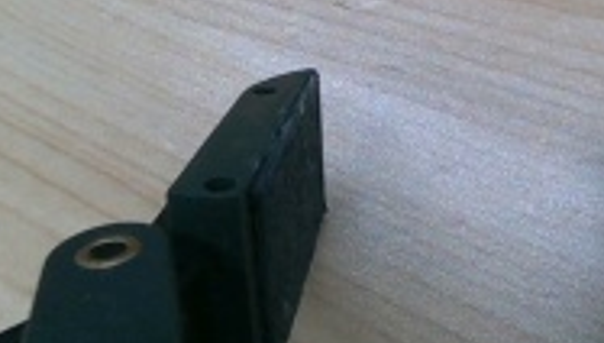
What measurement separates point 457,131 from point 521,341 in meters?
0.034

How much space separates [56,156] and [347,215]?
48mm

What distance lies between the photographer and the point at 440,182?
0.109 m

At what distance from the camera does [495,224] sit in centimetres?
10.4

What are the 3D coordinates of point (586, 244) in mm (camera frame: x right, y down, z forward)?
(42, 11, 101)

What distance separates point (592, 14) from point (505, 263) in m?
0.048

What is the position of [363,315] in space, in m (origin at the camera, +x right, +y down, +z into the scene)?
(0.009, 0.020, 0.103)

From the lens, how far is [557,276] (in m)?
0.100

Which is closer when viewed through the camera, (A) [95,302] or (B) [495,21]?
(A) [95,302]

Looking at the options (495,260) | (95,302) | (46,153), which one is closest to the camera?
(95,302)

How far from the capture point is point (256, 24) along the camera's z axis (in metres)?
0.127

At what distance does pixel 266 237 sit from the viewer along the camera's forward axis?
6.8 centimetres

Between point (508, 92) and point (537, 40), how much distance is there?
12 millimetres

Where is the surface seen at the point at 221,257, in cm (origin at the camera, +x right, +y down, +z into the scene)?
(-0.7, 0.7, 6.6)

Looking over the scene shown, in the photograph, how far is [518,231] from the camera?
0.339ft

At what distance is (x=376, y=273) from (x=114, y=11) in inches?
2.70

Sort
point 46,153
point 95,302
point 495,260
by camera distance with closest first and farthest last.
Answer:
point 95,302 < point 495,260 < point 46,153

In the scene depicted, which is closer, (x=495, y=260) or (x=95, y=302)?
(x=95, y=302)

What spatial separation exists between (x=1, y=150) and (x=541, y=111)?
0.088m

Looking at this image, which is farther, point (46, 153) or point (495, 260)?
point (46, 153)

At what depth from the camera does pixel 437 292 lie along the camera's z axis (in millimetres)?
102

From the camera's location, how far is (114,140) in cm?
12.2

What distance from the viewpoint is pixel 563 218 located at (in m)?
0.103
